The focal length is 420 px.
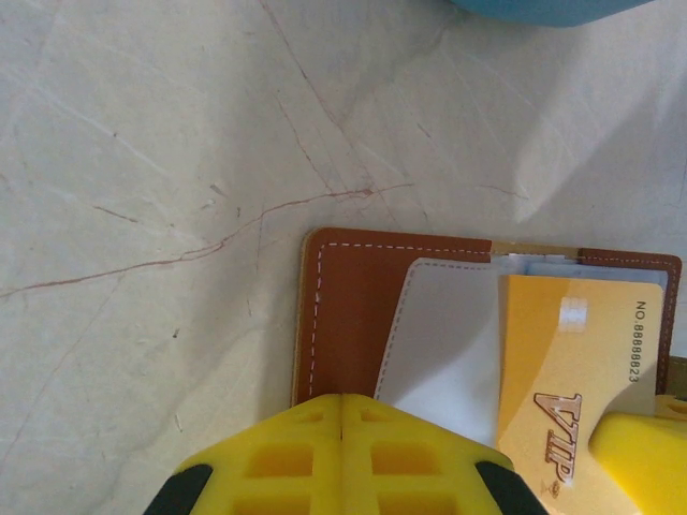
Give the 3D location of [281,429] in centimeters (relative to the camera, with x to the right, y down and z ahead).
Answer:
(-1.0, 3.0, 7.4)

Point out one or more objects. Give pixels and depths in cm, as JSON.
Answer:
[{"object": "yellow credit card", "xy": [569, 366], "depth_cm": 12.4}, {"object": "brown card holder", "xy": [360, 302], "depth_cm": 9.4}]

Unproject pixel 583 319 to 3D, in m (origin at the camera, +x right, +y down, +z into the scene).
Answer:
(0.073, 0.018, 0.124)

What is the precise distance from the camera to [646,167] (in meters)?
0.173

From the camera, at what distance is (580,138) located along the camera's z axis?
0.144 meters

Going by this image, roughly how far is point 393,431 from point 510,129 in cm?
9.4

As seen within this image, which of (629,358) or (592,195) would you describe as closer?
(629,358)

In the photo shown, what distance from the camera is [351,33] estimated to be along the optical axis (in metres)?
0.091

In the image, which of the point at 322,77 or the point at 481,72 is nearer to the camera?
the point at 322,77

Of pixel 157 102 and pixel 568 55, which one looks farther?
pixel 568 55

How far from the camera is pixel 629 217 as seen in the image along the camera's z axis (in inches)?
6.67

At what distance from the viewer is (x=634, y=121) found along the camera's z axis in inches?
6.47

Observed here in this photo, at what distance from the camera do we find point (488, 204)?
0.121 meters

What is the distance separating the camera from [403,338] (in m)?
0.101

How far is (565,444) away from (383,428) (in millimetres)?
84

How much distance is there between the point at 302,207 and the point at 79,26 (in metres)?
0.048

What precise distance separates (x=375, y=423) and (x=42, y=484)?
56 mm

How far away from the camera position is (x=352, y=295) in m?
0.093
